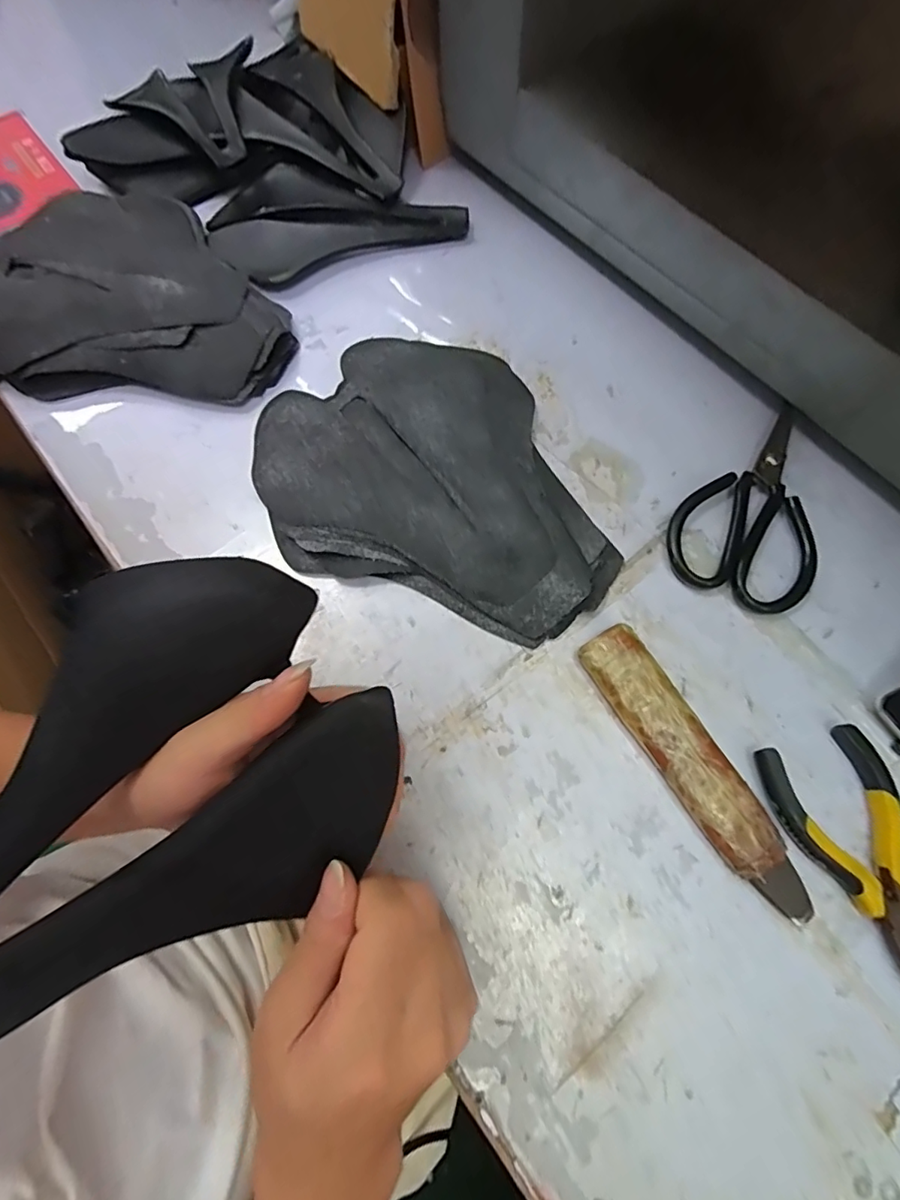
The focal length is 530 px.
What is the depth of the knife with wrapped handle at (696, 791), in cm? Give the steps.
Edges: (597, 635), (808, 921)
Real size ≈ 21.8 cm
Size in pixels = √((808 − 597)² + (921 − 635)²) = 355 px
Depth = focal length × real size ÷ size in pixels = 530 × 21.8 ÷ 355 = 32.5 cm
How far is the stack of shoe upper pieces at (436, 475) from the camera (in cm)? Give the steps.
Edges: (276, 544), (612, 544)
Real size ≈ 24.7 cm
Size in pixels = 612 − 276 = 336 px
Depth = focal length × real size ÷ size in pixels = 530 × 24.7 ÷ 336 = 39.0 cm
